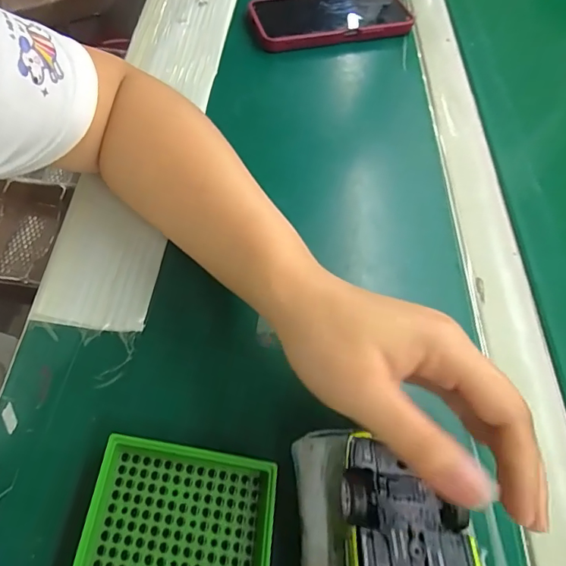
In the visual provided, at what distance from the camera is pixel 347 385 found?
20.6 centimetres

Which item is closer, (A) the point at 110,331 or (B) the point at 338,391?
(B) the point at 338,391

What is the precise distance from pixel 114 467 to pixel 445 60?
0.461 metres

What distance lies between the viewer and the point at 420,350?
0.214 m

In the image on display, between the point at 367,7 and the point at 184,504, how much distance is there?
0.617 m

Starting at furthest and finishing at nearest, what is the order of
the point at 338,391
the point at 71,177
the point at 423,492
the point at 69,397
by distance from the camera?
1. the point at 71,177
2. the point at 69,397
3. the point at 423,492
4. the point at 338,391

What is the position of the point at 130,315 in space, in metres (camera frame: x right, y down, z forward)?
(-0.104, 0.021, 0.306)

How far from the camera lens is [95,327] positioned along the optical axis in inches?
11.83

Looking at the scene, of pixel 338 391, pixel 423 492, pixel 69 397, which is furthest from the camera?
pixel 69 397

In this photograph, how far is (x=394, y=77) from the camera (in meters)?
0.460

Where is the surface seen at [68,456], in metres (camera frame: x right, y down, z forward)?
(-0.123, 0.098, 0.264)

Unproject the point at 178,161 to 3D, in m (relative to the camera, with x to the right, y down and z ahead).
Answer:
(-0.070, -0.081, 0.292)

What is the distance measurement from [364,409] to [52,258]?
241 mm

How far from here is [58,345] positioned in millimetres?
293

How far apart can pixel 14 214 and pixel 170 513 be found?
502mm

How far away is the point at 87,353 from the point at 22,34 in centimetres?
19.9

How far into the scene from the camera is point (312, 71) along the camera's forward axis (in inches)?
17.63

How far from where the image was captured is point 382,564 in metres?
0.219

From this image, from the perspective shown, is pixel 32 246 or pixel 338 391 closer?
pixel 338 391

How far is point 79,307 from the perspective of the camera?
30.4 cm

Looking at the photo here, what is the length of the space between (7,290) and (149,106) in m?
0.375

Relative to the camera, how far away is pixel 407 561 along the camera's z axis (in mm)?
221

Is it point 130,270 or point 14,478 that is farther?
point 130,270
